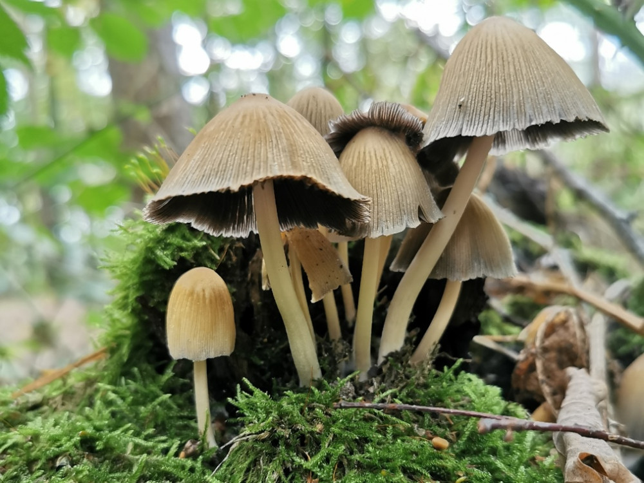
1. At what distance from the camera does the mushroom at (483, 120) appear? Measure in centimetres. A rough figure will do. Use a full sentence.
The z-distance from the camera to the mushroom at (483, 120) is 9 cm.
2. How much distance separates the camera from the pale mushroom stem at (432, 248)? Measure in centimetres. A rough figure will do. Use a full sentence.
Relative to the camera, the pale mushroom stem at (432, 248) sits at a depth of 10 cm.
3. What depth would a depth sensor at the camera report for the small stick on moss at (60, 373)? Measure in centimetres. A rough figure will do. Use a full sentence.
The estimated depth of the small stick on moss at (60, 373) from the camera is 13 cm.
